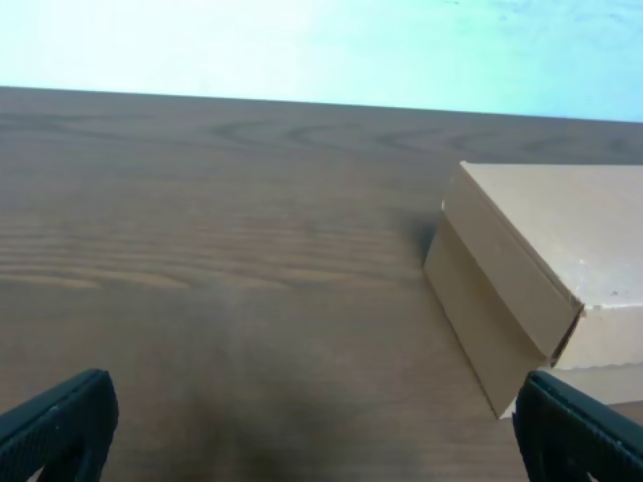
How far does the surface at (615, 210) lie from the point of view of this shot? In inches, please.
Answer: 10.5 in, roughly.
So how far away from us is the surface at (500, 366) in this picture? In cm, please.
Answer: Approximately 26.3 cm.
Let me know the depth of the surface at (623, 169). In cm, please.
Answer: Somewhere near 31.4 cm.
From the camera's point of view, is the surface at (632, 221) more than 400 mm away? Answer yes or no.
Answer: No.
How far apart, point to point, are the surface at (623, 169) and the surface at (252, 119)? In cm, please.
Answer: My estimate is 39.2 cm.
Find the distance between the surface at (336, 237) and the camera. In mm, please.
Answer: The surface at (336, 237) sits about 381 mm away.
